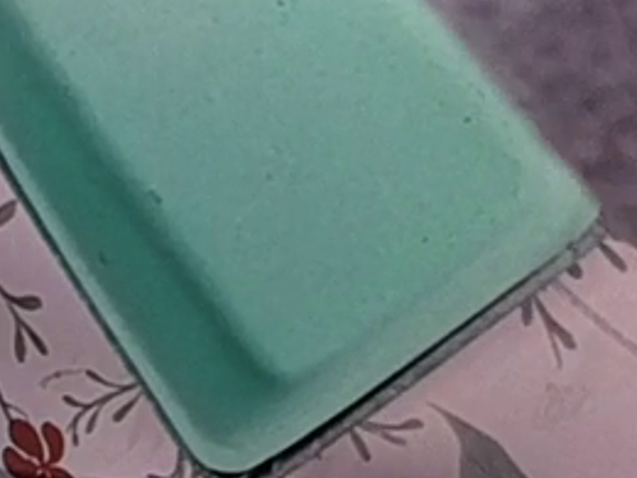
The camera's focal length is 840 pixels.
Tell me how far into the scene the spot at x=184, y=312 sits, measured from the camera. Give it in inches. No need to be exact. -> ~5 inches
How far would I have to move to get from the spot at x=28, y=209 to the spot at x=319, y=126 in a straight line in inches? No need to be exact. -> ~2 inches
Camera distance of the spot at x=28, y=209 in inches? No need to be exact. -> ~5 inches
